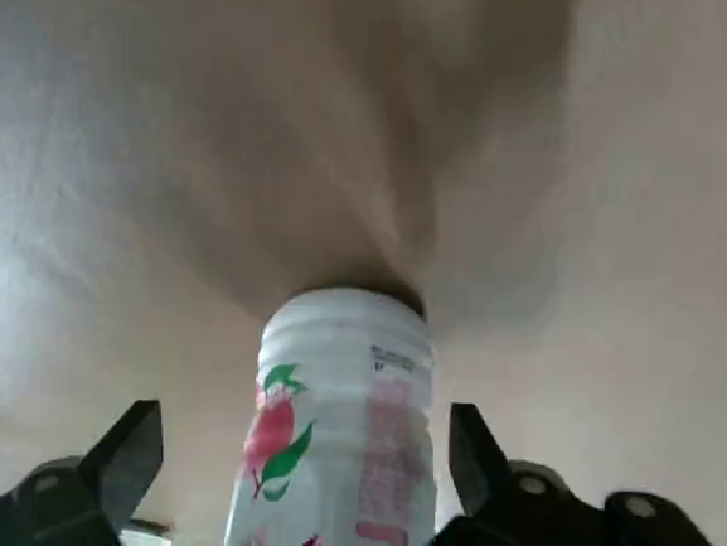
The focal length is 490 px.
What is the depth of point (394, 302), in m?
0.171
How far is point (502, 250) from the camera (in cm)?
15.0
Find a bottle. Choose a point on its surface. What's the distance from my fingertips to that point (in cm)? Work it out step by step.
Where the fingertips would meet: pixel (309, 409), depth ≈ 15.6 cm
Bottle: pixel (337, 470), depth ≈ 13.3 cm
Forward = object depth − fingertip depth = 13.3 − 15.6 = -2.3 cm
Right of the fingertips ≈ 0.9 cm
Down from the fingertips ≈ 1.0 cm
Straight-line distance = √(forward² + right² + down²) = √((-2.3)² + 0.9² + 1.0²) = 2.7 cm
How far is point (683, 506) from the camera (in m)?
0.352
